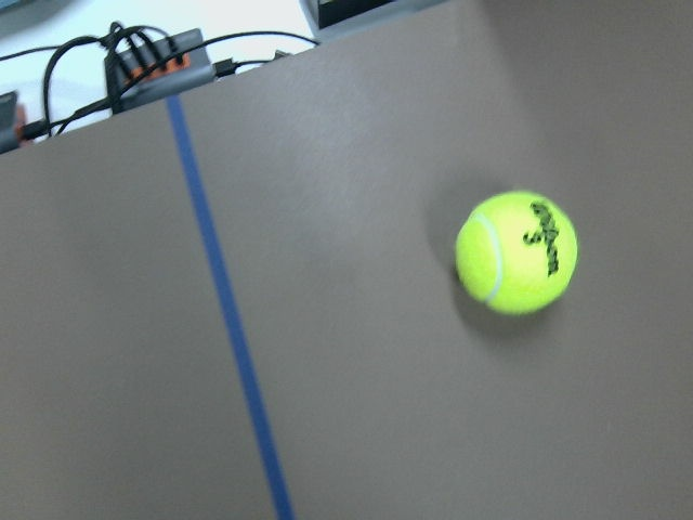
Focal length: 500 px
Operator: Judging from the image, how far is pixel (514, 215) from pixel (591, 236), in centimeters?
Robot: 8.9 centimeters
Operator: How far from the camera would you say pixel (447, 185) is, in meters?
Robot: 0.339 meters
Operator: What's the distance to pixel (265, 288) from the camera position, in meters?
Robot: 0.325 meters
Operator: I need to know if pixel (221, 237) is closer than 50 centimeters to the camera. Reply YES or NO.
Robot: YES
